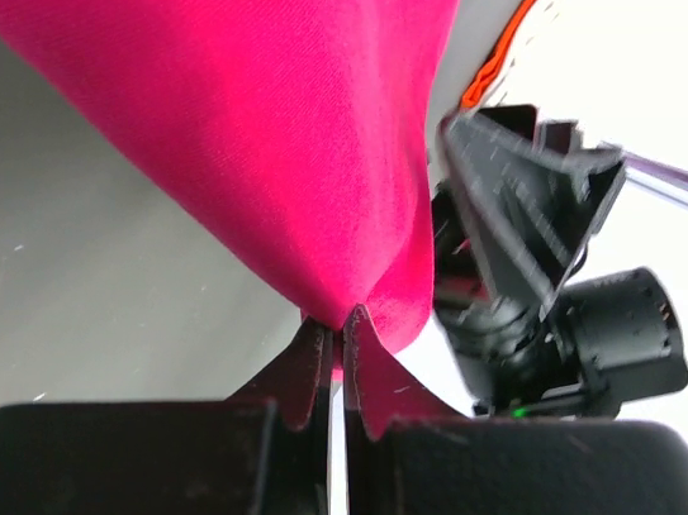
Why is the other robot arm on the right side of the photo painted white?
The robot arm on the right isn't white; it is black.

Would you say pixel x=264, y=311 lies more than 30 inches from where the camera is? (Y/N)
N

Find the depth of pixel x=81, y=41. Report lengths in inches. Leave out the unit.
3.3

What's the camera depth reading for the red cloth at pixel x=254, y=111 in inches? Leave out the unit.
4.2

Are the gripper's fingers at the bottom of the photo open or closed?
Closed

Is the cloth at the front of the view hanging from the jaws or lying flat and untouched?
Pinched and lifted by the jaws

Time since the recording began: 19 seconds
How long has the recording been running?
The recording has been running for 19 seconds.

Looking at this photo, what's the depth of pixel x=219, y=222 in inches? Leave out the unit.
4.8

